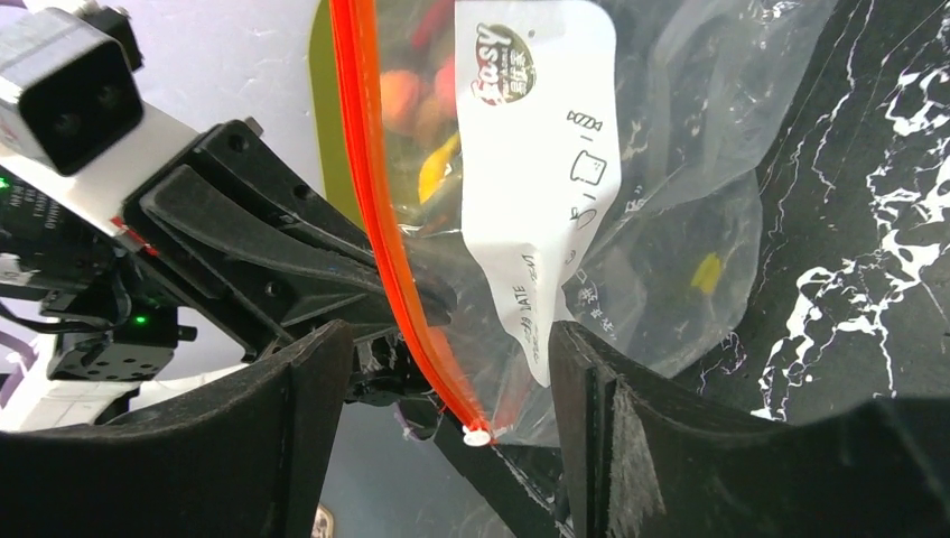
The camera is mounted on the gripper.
[request] Which is closer to the manipulator's fingertips, the zipper at (417, 330) or the white label at (536, 47)?
[reply] the zipper
